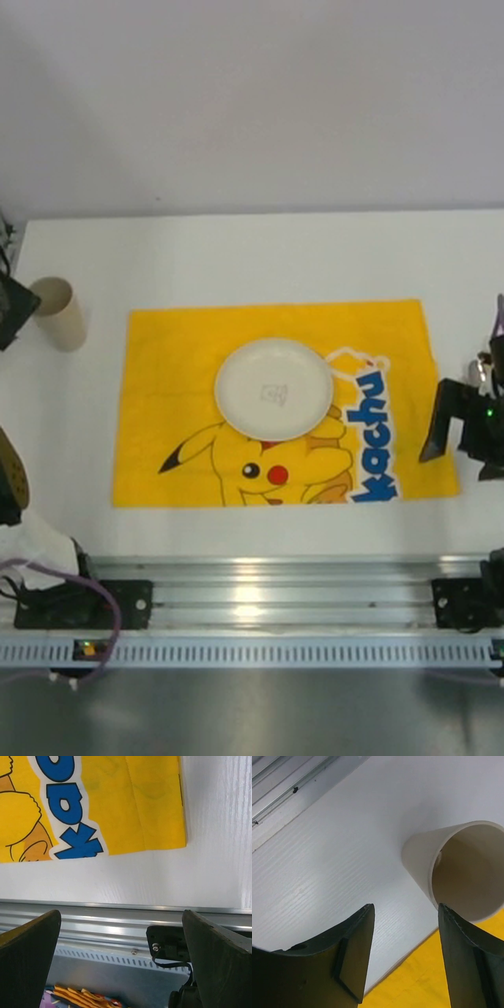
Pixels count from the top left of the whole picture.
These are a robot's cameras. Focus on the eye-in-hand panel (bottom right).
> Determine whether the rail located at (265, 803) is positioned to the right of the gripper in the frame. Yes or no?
No
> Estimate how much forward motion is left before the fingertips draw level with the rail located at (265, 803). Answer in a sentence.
Projected onto the approach axis, the distance from the fingertips to the rail located at (265, 803) comes to 13.3 cm.
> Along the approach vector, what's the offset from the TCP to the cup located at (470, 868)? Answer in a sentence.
The fingertips would draw level with the cup located at (470, 868) after a forward move of 7.8 cm.
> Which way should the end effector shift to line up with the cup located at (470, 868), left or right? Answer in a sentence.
Relative to my fingers, the cup located at (470, 868) is on my right.
